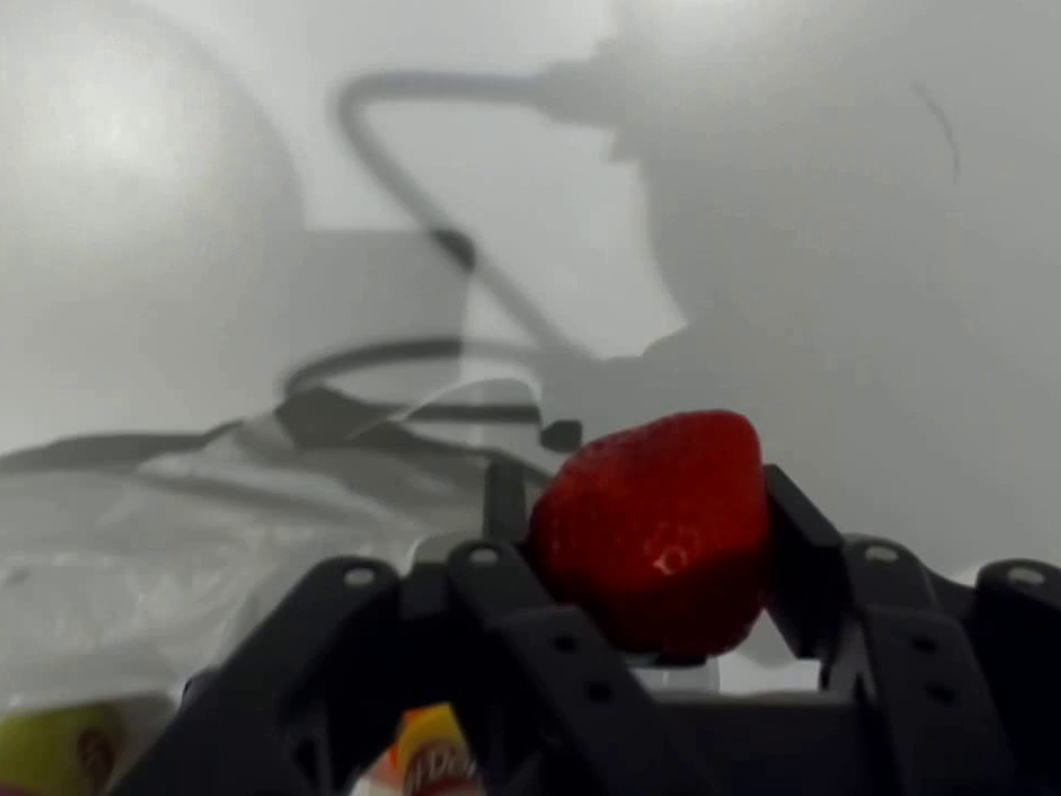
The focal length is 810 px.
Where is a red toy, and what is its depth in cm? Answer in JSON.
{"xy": [661, 542], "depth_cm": 13.0}
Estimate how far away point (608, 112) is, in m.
0.22
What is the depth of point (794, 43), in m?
0.21
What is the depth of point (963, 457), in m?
0.26
